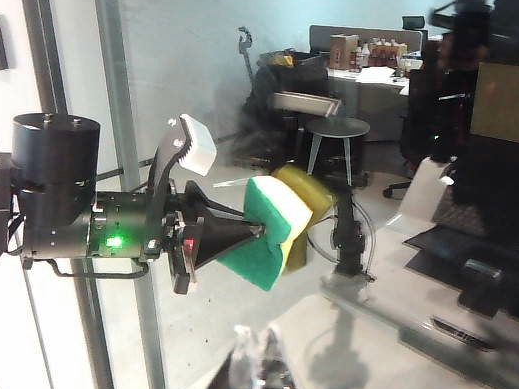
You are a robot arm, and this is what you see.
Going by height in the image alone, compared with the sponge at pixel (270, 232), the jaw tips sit lower.
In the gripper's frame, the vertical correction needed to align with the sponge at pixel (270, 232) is 21.5 cm down.
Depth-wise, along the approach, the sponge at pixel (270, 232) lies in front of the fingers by 27.2 cm.
